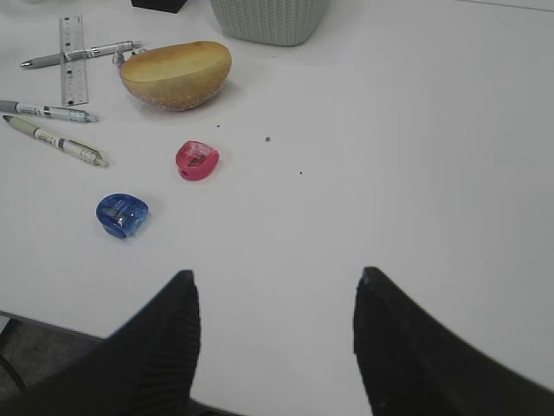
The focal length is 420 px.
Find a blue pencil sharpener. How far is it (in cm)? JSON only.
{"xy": [119, 211], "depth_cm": 38.0}
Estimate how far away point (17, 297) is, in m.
0.353
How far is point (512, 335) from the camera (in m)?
0.330
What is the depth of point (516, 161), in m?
0.436
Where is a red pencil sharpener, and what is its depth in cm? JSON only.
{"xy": [196, 158], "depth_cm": 41.8}
